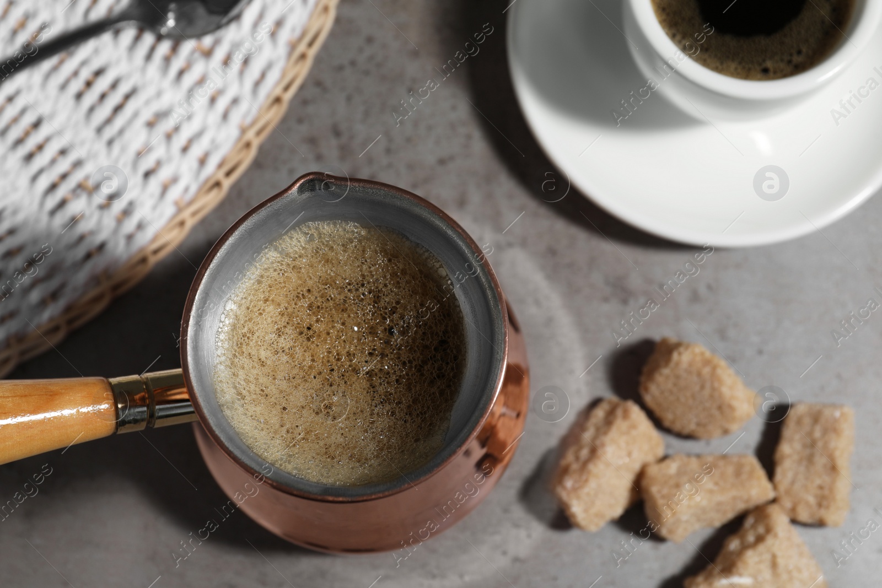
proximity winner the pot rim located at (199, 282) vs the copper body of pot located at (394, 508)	pot rim
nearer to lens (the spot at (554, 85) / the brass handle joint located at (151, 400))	brass handle joint located at (151, 400)
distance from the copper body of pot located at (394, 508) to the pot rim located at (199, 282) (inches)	2.9
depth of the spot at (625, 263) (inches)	11.0
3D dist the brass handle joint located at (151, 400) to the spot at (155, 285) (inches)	3.0
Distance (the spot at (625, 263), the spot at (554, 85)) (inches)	2.0
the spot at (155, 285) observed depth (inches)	10.9
